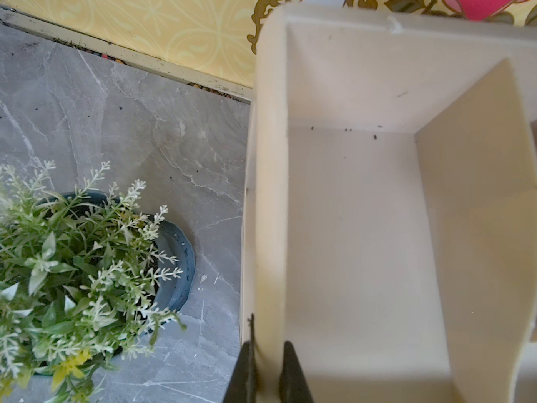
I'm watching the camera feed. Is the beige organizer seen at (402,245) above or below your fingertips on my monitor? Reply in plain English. The beige organizer seen at (402,245) appears above the fingertips in the 2D image.
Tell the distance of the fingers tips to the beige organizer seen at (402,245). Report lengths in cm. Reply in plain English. From the fingertips, the distance to the beige organizer comes to 11.2 centimeters.
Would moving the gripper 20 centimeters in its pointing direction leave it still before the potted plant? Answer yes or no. no
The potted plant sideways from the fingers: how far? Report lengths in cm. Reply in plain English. Lining my fingers up with the potted plant takes a sideways move of 13.1 centimeters left.
